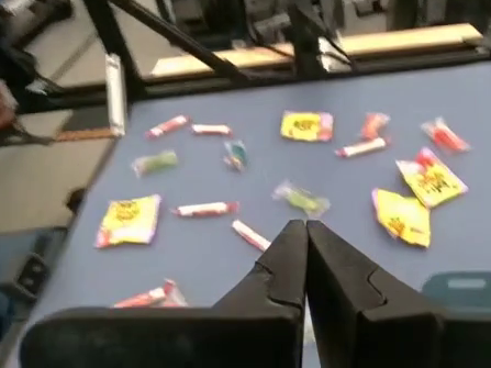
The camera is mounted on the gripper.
distance from fingertips to the pink-white candy stick at pixel column 252, row 236 (cm):
35
